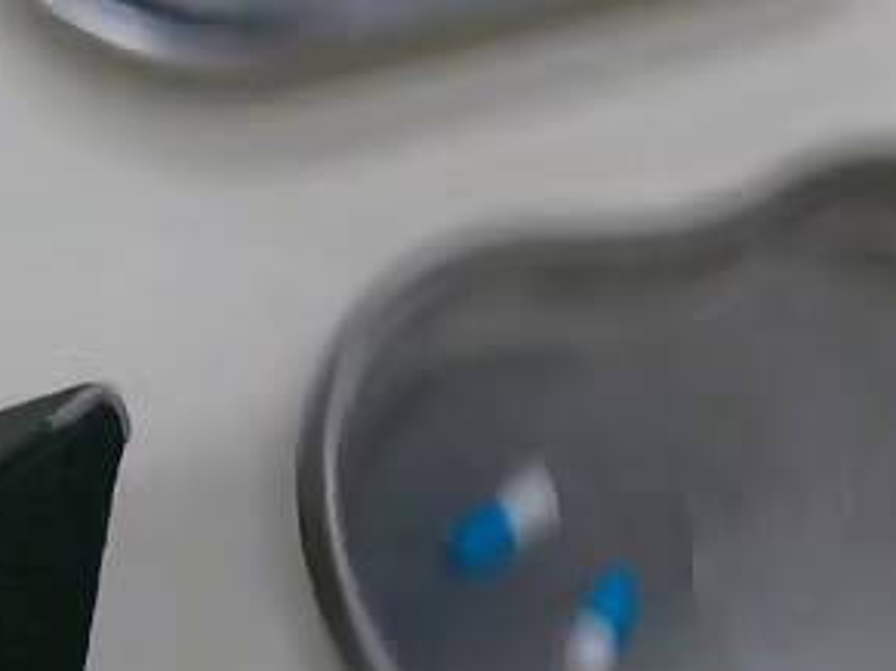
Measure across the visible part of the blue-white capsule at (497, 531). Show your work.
Real size ≈ 2.4 cm
Endpoints: (451, 569), (552, 488)
Size in pixels = √((552 − 451)² + (569 − 488)²) = 129 px
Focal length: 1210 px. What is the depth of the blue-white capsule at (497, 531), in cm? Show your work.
Distance from the camera = focal length × real size ÷ size in pixels = 1210 × 2.4 ÷ 129 = 22.5 cm
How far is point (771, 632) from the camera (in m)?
0.217
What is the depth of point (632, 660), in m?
0.208
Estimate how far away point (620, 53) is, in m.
0.259
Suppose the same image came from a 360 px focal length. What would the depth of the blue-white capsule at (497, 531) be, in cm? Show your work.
Distance from the camera = focal length × real size ÷ size in pixels = 360 × 2.4 ÷ 129 = 6.7 cm
